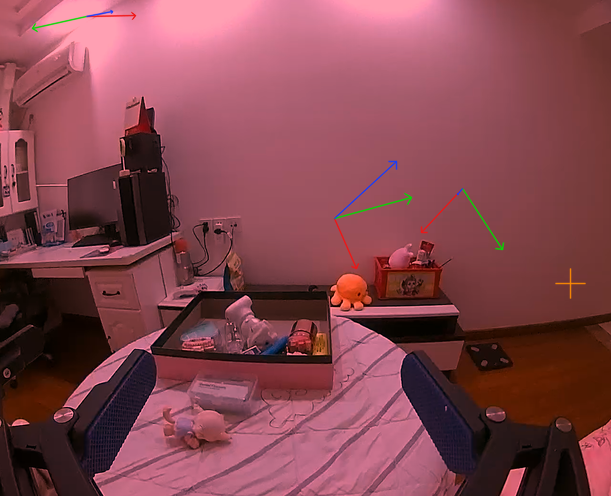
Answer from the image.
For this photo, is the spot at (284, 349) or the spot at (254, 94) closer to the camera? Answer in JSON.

{"result": "spot at (284, 349)"}

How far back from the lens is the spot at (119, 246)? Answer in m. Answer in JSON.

{"result_m": 1.30}

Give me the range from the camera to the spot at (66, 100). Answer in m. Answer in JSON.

{"result_m": 1.46}

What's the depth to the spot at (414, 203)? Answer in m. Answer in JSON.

{"result_m": 1.50}

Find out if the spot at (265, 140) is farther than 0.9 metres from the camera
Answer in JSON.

{"result": true}

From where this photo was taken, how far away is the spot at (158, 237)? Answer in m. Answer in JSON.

{"result_m": 1.42}

